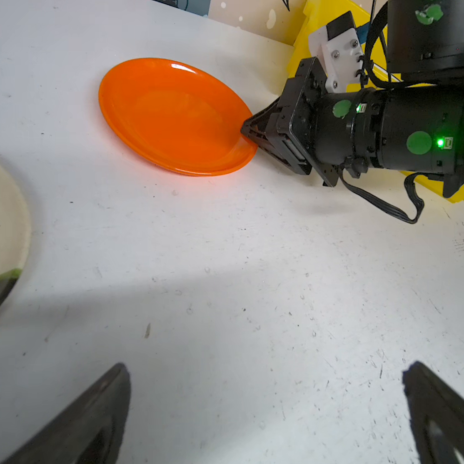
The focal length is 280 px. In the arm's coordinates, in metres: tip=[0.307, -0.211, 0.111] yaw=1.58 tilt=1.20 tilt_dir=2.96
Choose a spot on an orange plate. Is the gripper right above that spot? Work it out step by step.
Orange plate: pixel (172, 111)
Going straight down, the gripper lands at: (192, 412)
Offset right in the image ≈ -0.062 m
Offset up in the image ≈ 0.237 m
Image right, in the arm's axes = (cos(yaw), sin(yaw)) = (cos(1.58), sin(1.58)) = (-0.009, 1.000)
Image up, in the arm's axes = (-sin(yaw), cos(yaw)) = (-1.000, -0.009)
Move = offset right × image right + offset up × image up = -0.062 × (-0.009, 1.000) + 0.237 × (-1.000, -0.009) = (-0.236, -0.064) m
Target = tip + move = (0.307, -0.211) + (-0.236, -0.064) = (0.071, -0.275) m
Length of the move = √((-0.236)² + (-0.064)²) = 0.245 m
Lined up (within 0.02 m)? 0.245 ≥ 0.02, so no
